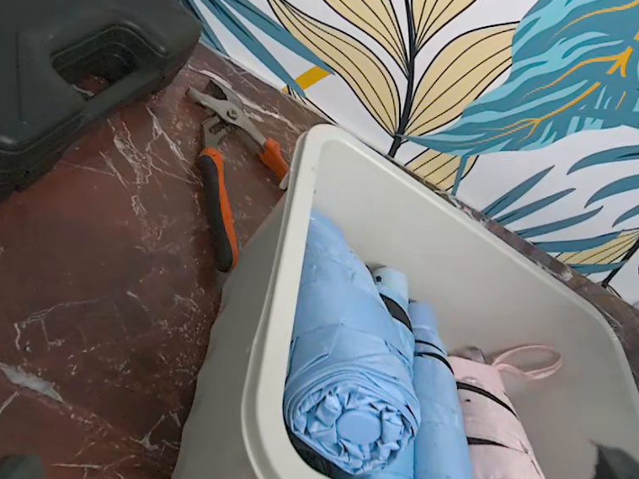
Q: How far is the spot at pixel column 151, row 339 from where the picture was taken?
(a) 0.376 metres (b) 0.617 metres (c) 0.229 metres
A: a
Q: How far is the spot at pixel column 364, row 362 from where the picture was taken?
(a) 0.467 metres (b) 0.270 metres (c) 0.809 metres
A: b
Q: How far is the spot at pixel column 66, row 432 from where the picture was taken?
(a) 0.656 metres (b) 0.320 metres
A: b
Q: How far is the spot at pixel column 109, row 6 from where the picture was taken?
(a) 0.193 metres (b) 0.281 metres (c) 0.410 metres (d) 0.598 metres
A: c
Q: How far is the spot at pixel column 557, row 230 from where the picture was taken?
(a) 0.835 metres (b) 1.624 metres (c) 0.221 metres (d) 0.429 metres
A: a
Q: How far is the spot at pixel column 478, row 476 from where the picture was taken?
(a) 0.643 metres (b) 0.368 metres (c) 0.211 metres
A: b
